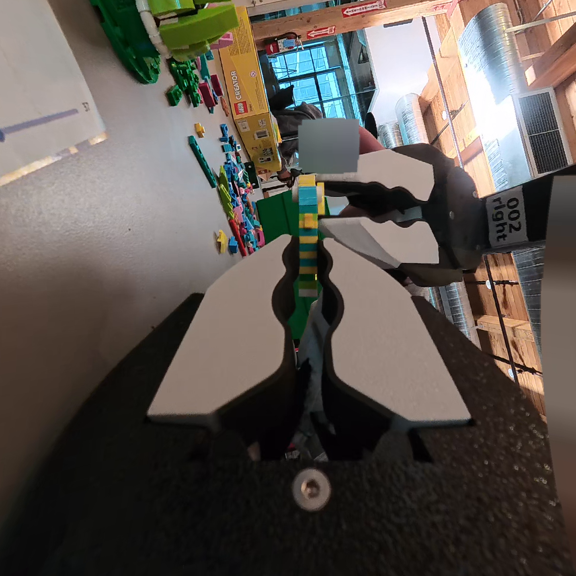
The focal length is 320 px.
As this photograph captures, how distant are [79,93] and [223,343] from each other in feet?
0.31

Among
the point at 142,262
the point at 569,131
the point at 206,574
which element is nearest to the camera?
the point at 206,574

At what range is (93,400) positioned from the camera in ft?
0.23

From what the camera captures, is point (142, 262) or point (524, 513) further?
point (142, 262)

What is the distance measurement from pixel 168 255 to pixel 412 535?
0.13 metres

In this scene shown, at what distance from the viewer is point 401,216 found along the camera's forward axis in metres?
0.22

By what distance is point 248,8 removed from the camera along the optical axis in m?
4.23

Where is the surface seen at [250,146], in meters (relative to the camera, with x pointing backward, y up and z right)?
(-0.614, 0.280, -0.072)

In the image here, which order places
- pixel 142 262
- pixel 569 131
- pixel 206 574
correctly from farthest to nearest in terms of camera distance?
pixel 569 131 → pixel 142 262 → pixel 206 574

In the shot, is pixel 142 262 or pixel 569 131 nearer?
pixel 142 262

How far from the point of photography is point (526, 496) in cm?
5.3

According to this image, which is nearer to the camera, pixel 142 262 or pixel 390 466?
pixel 390 466

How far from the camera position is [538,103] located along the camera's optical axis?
2.23 meters

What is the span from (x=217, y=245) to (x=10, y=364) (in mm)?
183

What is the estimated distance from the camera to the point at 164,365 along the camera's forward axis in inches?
3.02

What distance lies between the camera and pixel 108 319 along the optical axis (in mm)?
98

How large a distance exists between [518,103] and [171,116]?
3.03 metres

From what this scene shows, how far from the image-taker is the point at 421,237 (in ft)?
0.63

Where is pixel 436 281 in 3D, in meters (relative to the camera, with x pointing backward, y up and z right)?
(-0.200, 0.006, 0.094)

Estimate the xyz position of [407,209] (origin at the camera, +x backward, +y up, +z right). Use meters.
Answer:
(-0.217, 0.056, 0.083)

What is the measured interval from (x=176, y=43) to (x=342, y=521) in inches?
6.79

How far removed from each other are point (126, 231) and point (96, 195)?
0.02 metres

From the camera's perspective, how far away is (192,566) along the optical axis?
0.05 meters
